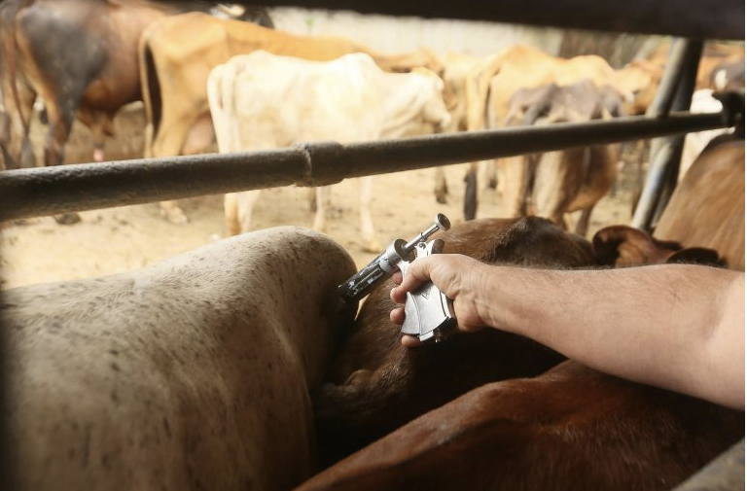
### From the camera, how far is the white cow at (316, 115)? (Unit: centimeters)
494.1 cm

